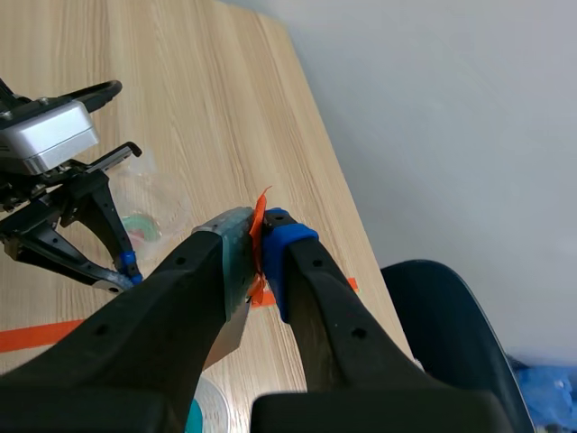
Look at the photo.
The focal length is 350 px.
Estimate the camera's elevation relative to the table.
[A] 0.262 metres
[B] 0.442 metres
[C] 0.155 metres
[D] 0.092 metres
[B] 0.442 metres

